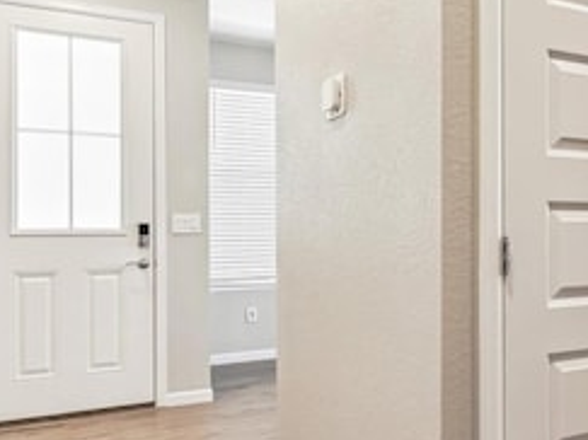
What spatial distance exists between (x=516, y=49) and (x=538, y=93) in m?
0.11

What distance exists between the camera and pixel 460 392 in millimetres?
1484

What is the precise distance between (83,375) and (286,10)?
2946 mm

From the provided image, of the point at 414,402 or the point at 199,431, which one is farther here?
the point at 199,431

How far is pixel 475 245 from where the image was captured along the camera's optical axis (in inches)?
58.9

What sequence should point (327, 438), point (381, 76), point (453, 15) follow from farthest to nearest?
1. point (327, 438)
2. point (381, 76)
3. point (453, 15)

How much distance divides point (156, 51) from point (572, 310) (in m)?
3.77

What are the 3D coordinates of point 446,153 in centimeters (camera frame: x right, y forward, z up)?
(33, 148, 14)

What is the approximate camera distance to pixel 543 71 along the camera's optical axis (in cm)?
154

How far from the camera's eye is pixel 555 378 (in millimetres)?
1542

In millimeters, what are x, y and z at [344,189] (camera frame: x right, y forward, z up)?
(156, 2008, 85)

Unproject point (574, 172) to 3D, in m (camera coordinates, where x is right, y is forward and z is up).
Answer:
(0.66, 1.56, 0.11)

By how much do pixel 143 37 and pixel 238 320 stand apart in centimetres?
246

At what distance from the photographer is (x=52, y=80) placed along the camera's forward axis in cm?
466

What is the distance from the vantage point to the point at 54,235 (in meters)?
4.63

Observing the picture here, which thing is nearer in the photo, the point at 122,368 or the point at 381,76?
the point at 381,76

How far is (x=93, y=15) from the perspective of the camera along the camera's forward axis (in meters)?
4.68

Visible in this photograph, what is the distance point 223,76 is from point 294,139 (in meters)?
3.83

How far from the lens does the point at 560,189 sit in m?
1.55

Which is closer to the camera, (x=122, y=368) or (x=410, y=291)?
(x=410, y=291)

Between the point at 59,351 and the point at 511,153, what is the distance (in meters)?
3.70

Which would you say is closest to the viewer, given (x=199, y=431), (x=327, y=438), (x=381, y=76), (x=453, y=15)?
(x=453, y=15)

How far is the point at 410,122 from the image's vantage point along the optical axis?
161 centimetres
